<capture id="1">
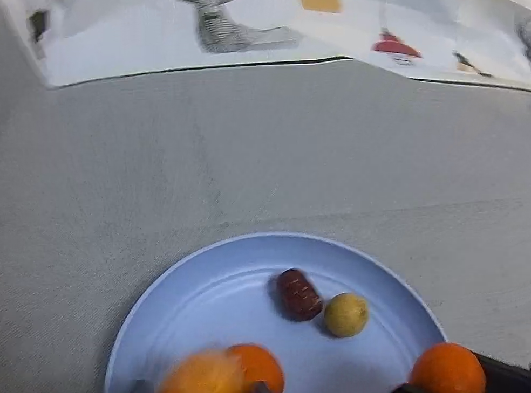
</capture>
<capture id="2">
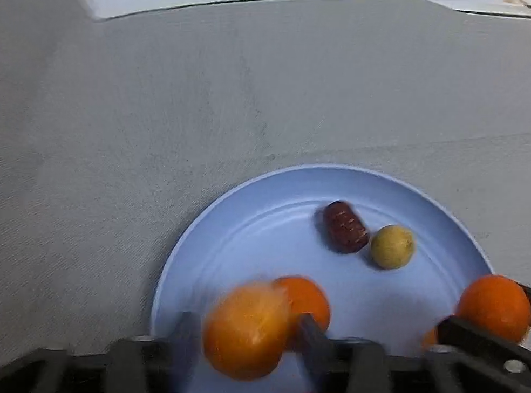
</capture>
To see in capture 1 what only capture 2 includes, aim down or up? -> Down
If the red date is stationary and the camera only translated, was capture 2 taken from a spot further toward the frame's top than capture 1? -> No
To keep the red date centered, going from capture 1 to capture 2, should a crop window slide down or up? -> Up
